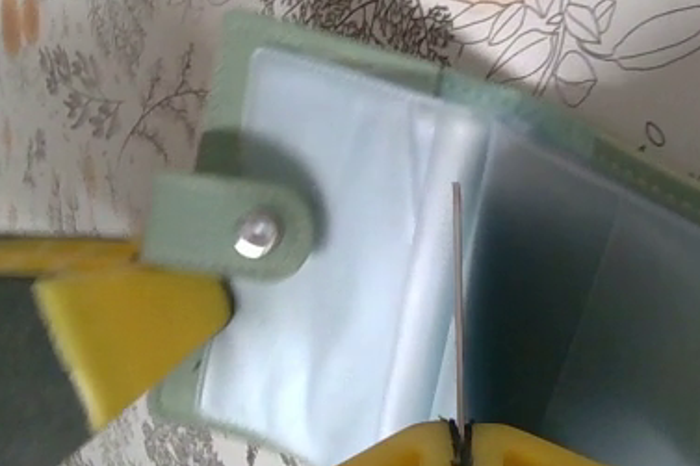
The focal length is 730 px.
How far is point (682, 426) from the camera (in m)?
0.110
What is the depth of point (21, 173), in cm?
40.5
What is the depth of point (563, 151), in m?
0.125
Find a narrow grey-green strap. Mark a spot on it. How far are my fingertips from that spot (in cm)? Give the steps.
Where the fingertips would meet: pixel (463, 461), depth ≈ 9.3 cm
Narrow grey-green strap: pixel (199, 218), depth ≈ 15.9 cm
Forward = object depth - fingertip depth = 15.9 - 9.3 = 6.6 cm
Right of the fingertips ≈ -5.7 cm
Down from the fingertips ≈ -2.8 cm
Total distance = √(forward² + right² + down²) = √(6.6² + (-5.7)² + (-2.8)²) = 9.2 cm
